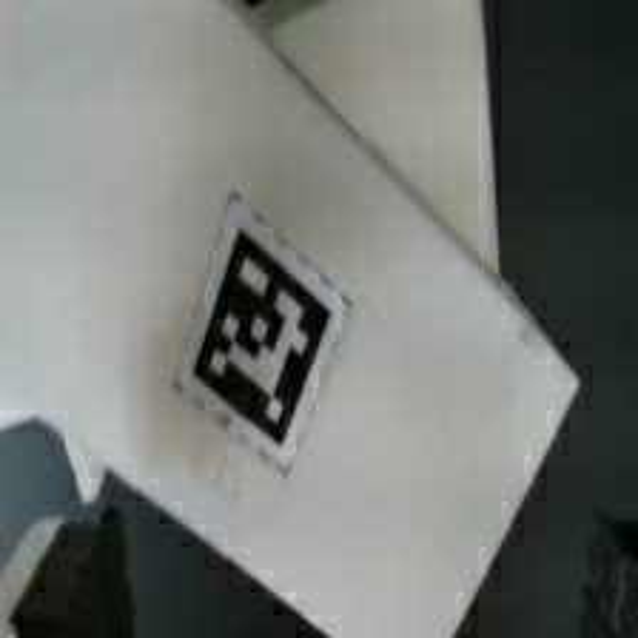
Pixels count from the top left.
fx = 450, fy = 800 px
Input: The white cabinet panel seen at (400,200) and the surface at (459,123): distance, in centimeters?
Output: 4.0
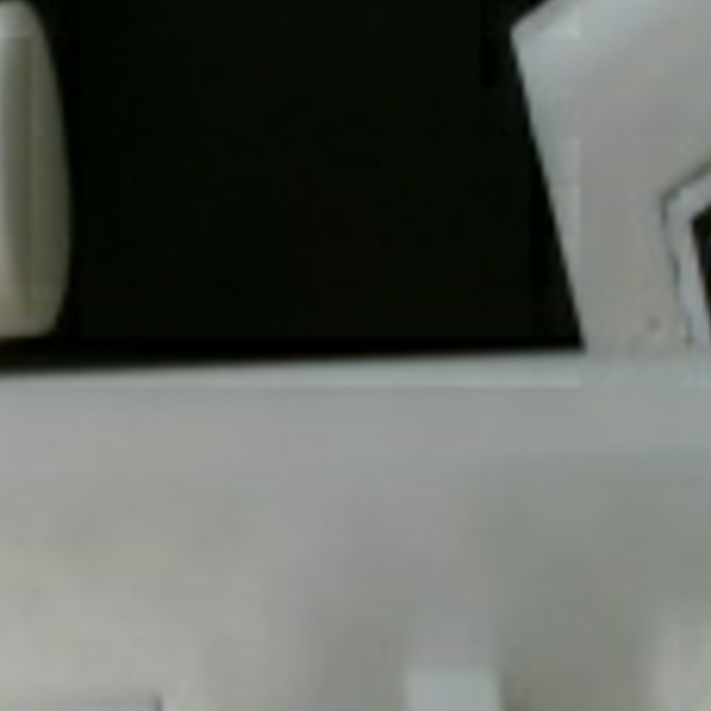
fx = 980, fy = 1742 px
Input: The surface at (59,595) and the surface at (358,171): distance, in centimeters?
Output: 7.1
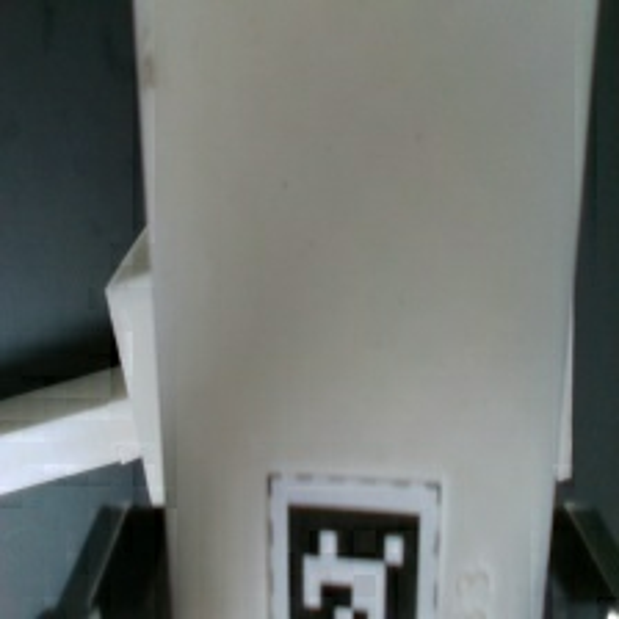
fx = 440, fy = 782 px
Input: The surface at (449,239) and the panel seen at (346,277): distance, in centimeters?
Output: 1.5
